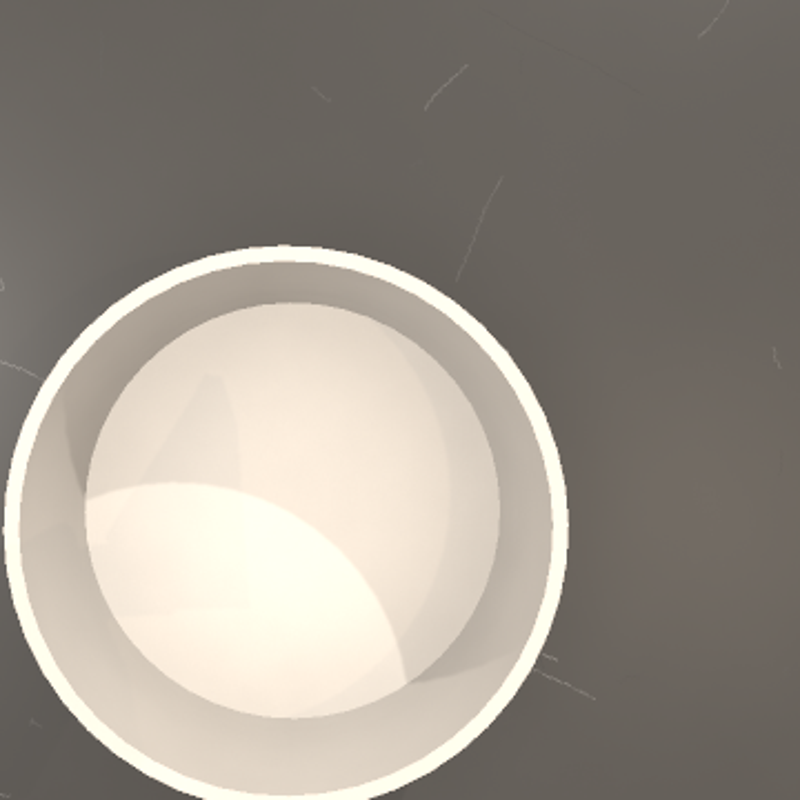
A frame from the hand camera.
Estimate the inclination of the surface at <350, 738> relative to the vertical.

About 6°.

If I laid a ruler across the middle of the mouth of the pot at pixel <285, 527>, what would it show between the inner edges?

About 0.127 m.

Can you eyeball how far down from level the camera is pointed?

About 86°.

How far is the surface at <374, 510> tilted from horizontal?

About 0°.

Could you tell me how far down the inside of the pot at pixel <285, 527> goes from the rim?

About 0.048 m.

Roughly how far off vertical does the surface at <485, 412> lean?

About 8°.

